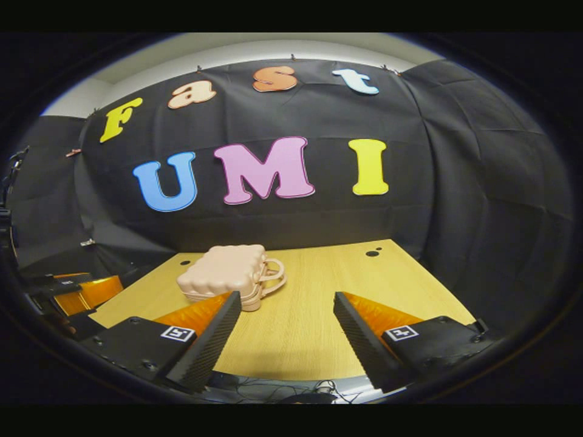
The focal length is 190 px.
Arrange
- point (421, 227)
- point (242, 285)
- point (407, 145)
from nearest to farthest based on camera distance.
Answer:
point (242, 285)
point (407, 145)
point (421, 227)

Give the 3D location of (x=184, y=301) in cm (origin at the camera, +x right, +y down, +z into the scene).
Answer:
(-35.7, 30.7, 47.1)

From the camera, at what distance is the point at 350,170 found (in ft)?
2.24

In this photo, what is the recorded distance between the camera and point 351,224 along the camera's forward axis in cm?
79.3

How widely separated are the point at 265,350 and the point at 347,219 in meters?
0.66

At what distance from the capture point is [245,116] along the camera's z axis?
1.909ft

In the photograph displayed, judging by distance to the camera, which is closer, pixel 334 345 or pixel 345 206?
pixel 334 345

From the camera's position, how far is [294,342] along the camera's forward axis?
1.041 ft

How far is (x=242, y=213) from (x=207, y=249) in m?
0.30

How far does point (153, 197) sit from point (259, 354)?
0.85 m

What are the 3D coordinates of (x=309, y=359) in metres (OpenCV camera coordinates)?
(0.042, 0.320, 0.257)

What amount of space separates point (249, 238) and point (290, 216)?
8.65 inches

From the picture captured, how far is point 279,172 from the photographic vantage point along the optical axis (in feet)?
2.24

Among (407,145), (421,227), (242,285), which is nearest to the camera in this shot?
(242,285)

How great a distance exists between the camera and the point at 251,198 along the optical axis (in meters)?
0.73

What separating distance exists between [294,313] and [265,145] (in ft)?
2.10

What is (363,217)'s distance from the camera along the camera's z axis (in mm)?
776

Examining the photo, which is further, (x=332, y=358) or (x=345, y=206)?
(x=345, y=206)

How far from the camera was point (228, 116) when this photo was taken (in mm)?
575

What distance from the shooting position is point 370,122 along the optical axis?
1.948 feet

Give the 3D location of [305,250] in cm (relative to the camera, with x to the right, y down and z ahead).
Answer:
(6.4, 16.0, 81.3)

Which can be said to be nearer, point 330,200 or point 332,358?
point 332,358

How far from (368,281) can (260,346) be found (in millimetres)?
400
